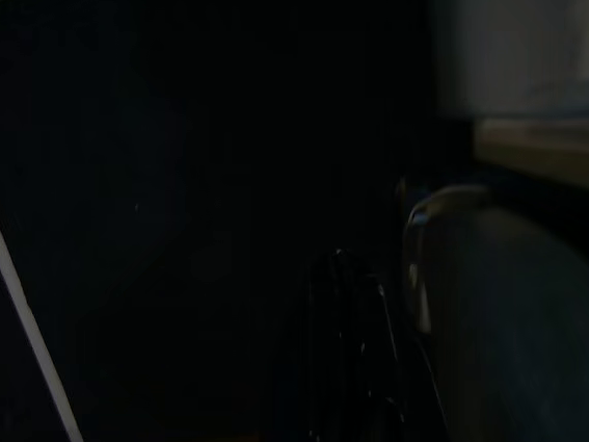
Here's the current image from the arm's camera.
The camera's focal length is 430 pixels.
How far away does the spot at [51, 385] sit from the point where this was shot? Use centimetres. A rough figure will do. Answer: approximately 77 cm
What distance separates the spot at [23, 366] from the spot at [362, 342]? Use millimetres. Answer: approximately 896 mm
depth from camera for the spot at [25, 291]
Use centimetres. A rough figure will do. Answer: approximately 73 cm
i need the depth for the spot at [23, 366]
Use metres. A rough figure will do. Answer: approximately 0.77 m
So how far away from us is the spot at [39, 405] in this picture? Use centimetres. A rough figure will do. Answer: approximately 79 cm
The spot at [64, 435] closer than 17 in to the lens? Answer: no
